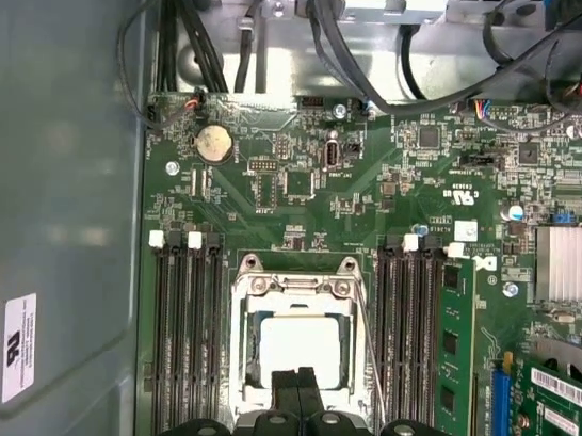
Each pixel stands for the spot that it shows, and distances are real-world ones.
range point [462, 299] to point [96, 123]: 0.19 metres
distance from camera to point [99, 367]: 0.19 metres
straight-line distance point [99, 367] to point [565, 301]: 0.25 metres
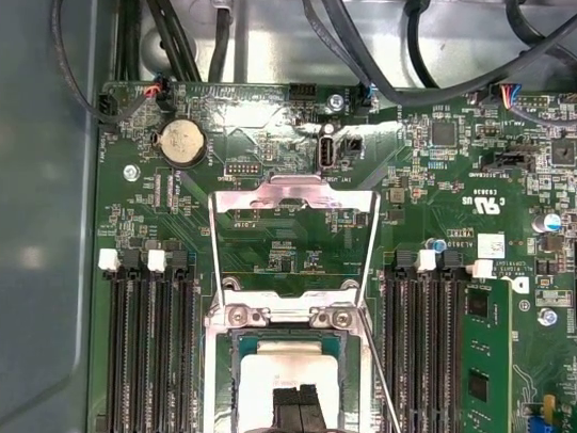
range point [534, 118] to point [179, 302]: 0.18 metres
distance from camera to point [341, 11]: 0.15 metres
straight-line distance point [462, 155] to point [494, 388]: 0.10 metres
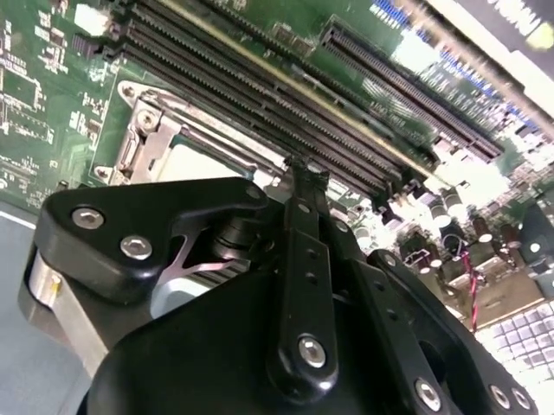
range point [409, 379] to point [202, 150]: 0.13 metres
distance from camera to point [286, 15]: 0.12 metres
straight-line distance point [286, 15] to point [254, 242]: 0.08 metres
